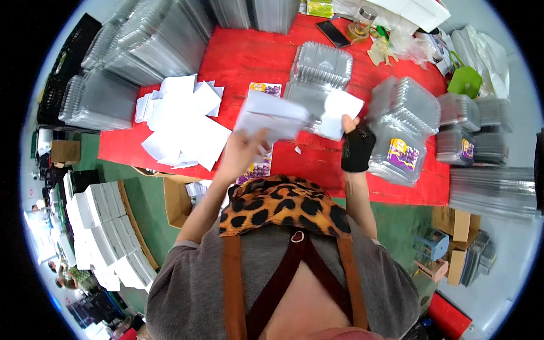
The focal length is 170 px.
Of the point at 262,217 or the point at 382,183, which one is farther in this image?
the point at 382,183

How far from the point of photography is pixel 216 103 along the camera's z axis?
53.5 centimetres

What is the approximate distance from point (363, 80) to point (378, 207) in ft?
5.314

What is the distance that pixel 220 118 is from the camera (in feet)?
1.847

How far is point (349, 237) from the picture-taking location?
22.9 cm

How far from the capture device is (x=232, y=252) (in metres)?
0.190

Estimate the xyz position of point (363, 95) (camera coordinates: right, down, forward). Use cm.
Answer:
(30.5, -29.4, 57.0)

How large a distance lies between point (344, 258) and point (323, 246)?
3.4 centimetres

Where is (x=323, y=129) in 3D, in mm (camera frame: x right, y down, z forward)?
(76, -83, 325)

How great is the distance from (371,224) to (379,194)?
11.01 inches

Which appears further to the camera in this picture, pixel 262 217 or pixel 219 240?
pixel 262 217

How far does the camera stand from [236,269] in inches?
6.68

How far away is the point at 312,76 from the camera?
0.490m

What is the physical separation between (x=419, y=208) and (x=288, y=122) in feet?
7.420

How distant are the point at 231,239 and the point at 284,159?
397mm

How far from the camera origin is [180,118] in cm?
54.0

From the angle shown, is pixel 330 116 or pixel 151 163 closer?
pixel 330 116

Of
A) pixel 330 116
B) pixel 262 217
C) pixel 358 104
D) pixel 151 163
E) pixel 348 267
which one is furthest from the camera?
pixel 151 163

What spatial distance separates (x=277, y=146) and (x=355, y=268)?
453mm

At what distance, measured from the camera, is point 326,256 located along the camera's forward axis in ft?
0.646

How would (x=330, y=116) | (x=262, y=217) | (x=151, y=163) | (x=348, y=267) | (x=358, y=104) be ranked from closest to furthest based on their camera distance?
(x=348, y=267) → (x=262, y=217) → (x=358, y=104) → (x=330, y=116) → (x=151, y=163)

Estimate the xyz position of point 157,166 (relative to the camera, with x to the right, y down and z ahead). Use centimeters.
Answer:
(-49.8, -2.1, 55.5)

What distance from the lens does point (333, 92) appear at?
0.273m
